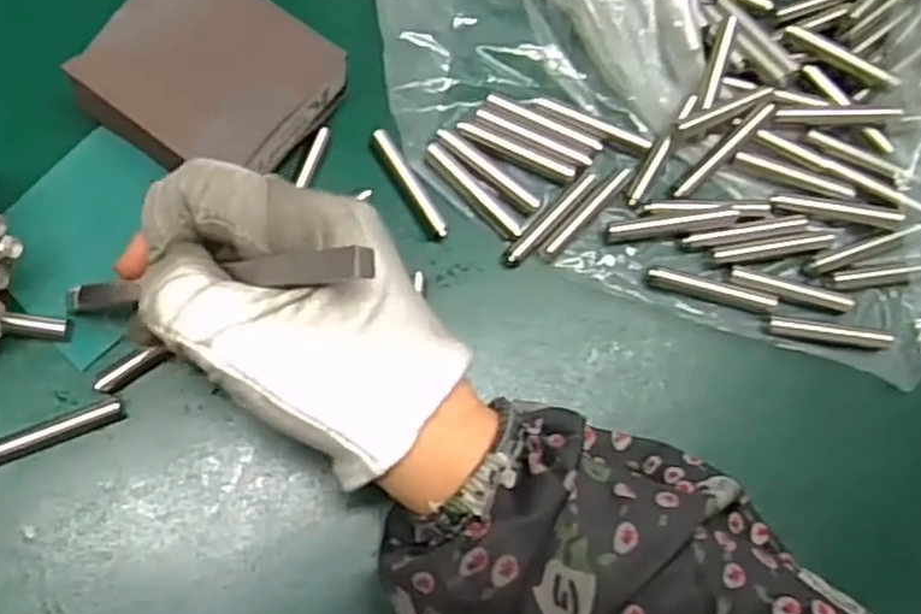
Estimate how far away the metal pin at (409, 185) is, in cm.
30.1
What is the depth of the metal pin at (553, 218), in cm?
30.2
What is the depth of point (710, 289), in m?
0.29
